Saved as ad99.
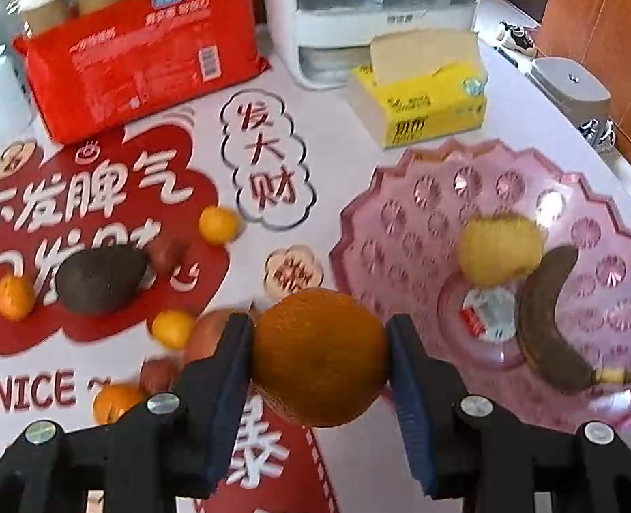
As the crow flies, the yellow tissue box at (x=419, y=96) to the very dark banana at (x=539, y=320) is 10 inches.
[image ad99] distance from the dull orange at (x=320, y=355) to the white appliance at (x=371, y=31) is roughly 16 inches
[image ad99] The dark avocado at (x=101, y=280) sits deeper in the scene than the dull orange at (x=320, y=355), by 8 inches.
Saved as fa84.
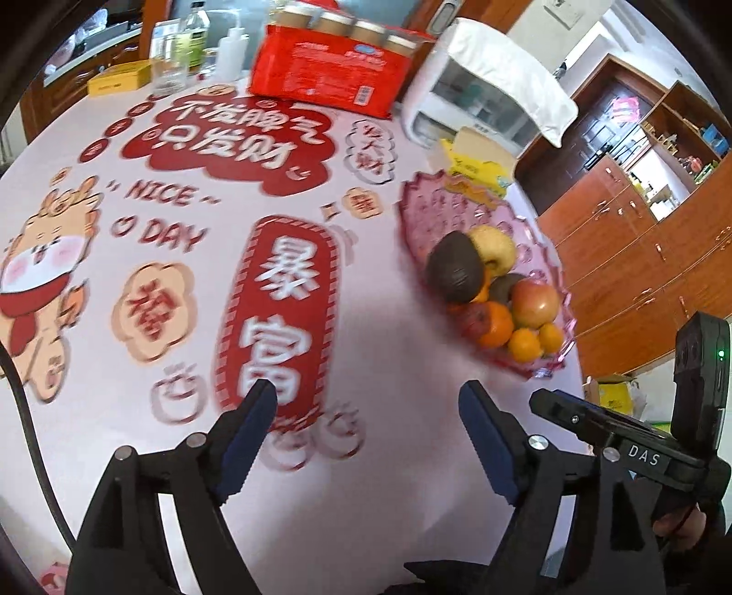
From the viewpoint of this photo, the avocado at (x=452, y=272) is 9 inches away.
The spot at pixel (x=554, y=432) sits 12 inches from the camera.
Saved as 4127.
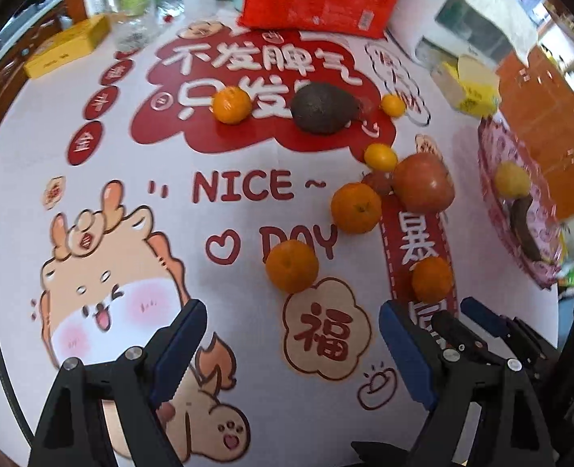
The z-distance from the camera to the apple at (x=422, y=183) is 8 inches.
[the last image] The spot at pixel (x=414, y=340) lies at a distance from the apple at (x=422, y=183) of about 7 inches.
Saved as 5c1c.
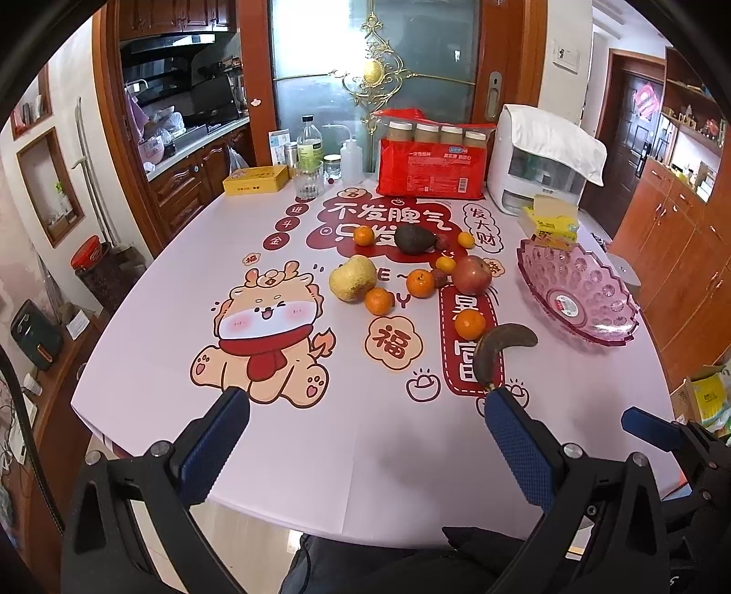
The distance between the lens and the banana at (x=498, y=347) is 14 inches.
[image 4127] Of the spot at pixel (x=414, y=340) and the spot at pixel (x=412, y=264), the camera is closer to the spot at pixel (x=414, y=340).
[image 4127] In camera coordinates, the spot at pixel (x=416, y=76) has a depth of 14 inches.
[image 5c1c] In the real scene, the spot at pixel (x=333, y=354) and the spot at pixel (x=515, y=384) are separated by 10 inches, point to point.
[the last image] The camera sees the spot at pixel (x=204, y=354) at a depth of 15 inches.
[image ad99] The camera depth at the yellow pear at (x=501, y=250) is 12 inches.
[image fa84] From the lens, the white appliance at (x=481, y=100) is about 15 inches away.
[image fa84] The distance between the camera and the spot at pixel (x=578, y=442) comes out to 12 inches.
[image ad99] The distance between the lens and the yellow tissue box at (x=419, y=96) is 16 inches.
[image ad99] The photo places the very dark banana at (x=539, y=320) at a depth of 11 inches.
